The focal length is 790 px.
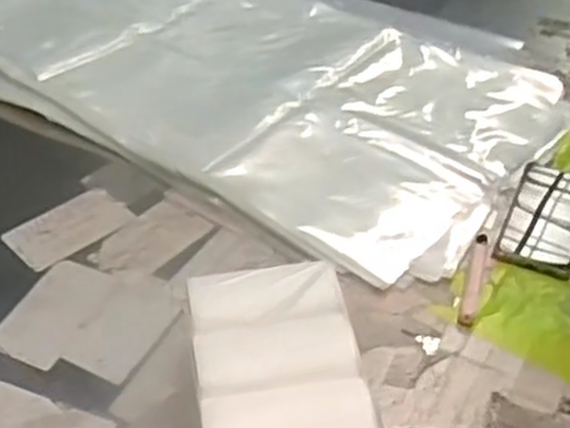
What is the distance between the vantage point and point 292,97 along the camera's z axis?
3.212 feet

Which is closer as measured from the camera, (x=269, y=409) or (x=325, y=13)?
(x=269, y=409)

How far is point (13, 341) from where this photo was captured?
28.28 inches

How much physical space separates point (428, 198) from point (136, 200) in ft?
1.049

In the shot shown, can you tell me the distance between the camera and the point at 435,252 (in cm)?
81.5

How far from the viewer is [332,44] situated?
1090mm

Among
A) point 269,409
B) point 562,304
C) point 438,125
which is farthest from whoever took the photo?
point 438,125

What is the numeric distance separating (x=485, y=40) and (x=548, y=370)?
22.85 inches

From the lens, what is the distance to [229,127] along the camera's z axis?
93.4cm

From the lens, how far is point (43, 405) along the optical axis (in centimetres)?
66.8

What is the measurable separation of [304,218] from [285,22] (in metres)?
0.392

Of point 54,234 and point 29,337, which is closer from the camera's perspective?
point 29,337

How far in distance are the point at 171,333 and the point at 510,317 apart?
0.315 metres

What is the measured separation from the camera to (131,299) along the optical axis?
2.470 feet

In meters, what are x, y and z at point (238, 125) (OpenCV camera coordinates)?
(-0.054, -0.103, 0.936)

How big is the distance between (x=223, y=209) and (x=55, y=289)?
197mm

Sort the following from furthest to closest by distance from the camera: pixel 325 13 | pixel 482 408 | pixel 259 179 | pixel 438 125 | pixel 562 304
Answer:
pixel 325 13
pixel 438 125
pixel 259 179
pixel 562 304
pixel 482 408

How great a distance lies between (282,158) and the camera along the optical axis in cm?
89.6

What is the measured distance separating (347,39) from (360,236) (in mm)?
373

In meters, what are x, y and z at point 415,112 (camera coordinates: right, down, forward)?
(0.161, -0.126, 1.007)

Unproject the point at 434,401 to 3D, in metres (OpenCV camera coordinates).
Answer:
(0.128, 0.162, 0.684)

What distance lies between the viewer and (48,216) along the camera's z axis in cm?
85.1

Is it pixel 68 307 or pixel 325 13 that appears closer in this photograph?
pixel 68 307
